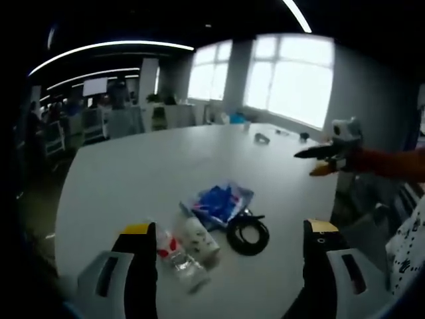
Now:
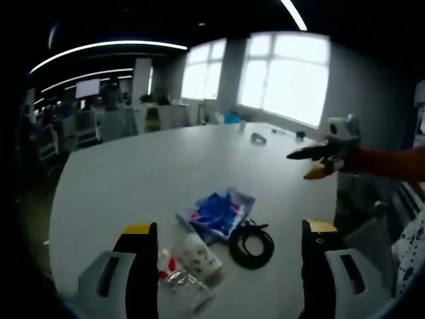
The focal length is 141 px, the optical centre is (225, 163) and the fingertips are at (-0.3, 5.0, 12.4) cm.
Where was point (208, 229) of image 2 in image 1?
[208, 216]
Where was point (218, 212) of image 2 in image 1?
[218, 202]
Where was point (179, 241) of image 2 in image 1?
[180, 224]
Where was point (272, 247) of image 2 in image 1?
[267, 237]
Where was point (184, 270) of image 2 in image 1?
[184, 250]
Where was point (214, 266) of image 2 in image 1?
[211, 247]
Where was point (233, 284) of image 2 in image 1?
[229, 268]
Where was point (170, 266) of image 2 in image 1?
[171, 246]
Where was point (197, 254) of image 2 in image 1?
[196, 236]
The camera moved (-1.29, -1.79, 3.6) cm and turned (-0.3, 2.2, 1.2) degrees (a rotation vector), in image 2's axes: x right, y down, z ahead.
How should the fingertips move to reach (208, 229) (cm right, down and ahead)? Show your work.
Same point in image 1: (208, 216)
Lens distortion: too large to triangulate
Depth by eye ≈ 28.6 cm
Right of the camera ≈ -3.8 cm
Down from the camera ≈ 14.4 cm
From the fingertips = (right, down, depth) - fingertips = (-3.8, 14.4, 28.6) - (-0.3, 5.0, 12.4) = (-3.5, 9.4, 16.2) cm
Between the fingers? no
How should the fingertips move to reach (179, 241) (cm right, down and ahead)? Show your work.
Same point in image 1: (180, 224)
Lens distortion: too large to triangulate
Depth by eye ≈ 21.4 cm
Right of the camera ≈ -8.2 cm
Down from the camera ≈ 13.9 cm
From the fingertips = (right, down, depth) - fingertips = (-8.2, 13.9, 21.4) - (-0.3, 5.0, 12.4) = (-7.9, 8.9, 9.0) cm
Between the fingers? no
